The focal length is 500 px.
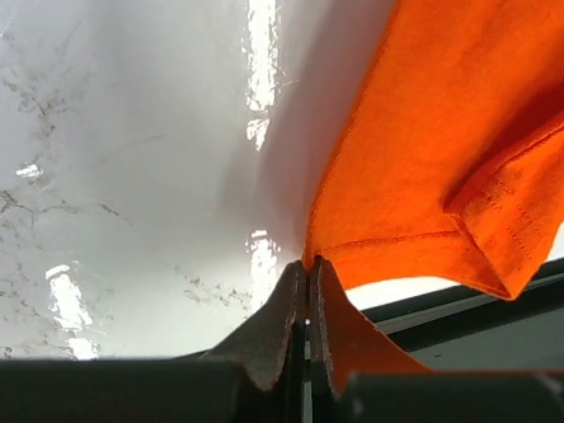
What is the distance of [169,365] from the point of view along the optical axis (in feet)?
0.115

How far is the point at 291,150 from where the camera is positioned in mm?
145

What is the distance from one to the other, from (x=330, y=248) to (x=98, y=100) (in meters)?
0.085

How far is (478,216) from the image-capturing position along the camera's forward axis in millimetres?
166

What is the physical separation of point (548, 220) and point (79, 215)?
151 mm

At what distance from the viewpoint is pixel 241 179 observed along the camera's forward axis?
0.475ft

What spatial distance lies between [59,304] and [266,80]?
0.287 ft

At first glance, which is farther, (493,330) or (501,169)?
(493,330)

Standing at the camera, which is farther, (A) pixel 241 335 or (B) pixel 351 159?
(B) pixel 351 159

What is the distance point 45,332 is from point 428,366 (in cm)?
16.2

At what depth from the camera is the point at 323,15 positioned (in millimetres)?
126

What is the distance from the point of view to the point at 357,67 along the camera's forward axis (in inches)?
5.40

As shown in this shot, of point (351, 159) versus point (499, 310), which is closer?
point (351, 159)

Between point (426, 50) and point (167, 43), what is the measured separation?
70 millimetres

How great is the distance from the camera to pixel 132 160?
0.431 feet

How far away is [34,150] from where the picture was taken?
4.81 inches

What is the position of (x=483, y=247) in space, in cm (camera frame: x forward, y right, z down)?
(17.3, 7.2, 1.3)

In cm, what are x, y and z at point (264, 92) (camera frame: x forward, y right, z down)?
(13.3, -0.4, -3.2)

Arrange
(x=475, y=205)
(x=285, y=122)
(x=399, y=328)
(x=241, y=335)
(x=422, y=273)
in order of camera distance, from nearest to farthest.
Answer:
(x=241, y=335), (x=285, y=122), (x=475, y=205), (x=422, y=273), (x=399, y=328)

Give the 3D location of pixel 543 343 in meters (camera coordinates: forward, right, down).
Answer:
(0.254, 0.138, 0.070)

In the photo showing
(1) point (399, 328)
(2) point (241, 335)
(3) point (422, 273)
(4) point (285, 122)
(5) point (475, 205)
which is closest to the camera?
(2) point (241, 335)

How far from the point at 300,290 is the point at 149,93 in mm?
60

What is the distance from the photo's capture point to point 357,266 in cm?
17.5
